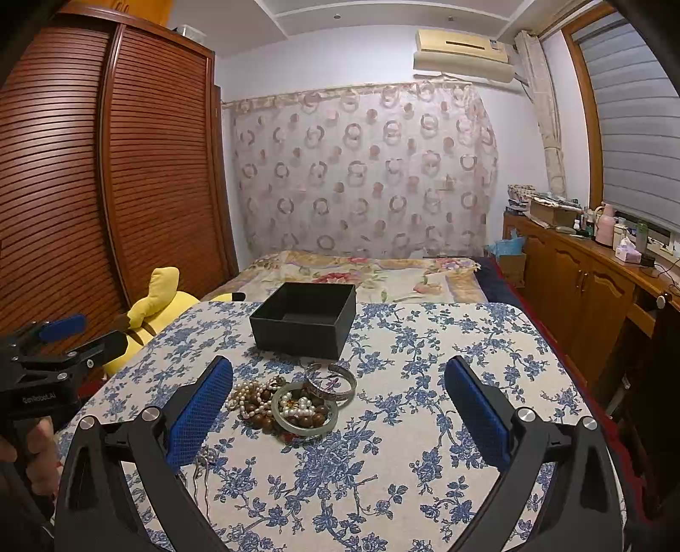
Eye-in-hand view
(1) Where along the depth axis is the spot at <437, 144>, counting from the camera?
A) 1.80 meters
B) 3.32 meters
Solution: A
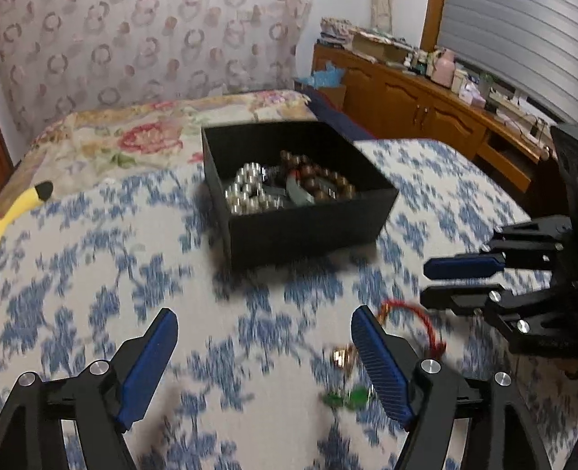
(2) Where along the depth axis is the spot at <375, 269>, counting from the camera?
A) 0.21 meters
B) 0.41 meters
Solution: A
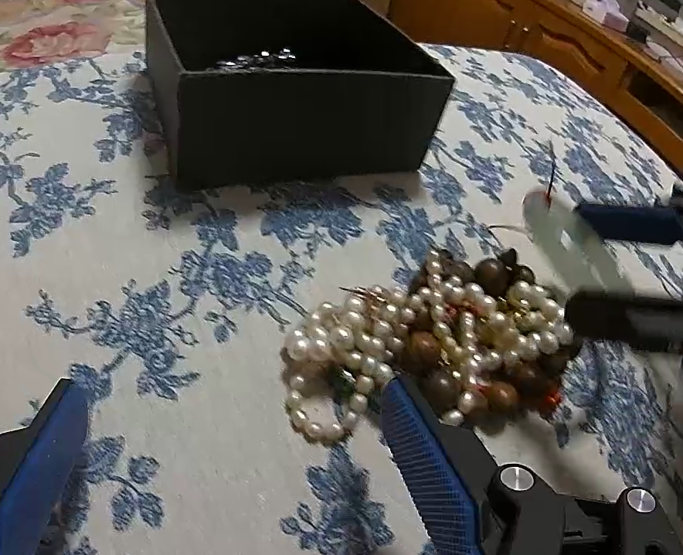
(3) Where along the depth axis is the spot at <586, 11>, counting from the camera?
A) 1.21 meters
B) 0.65 meters
C) 0.35 meters
D) 2.26 meters
Solution: A
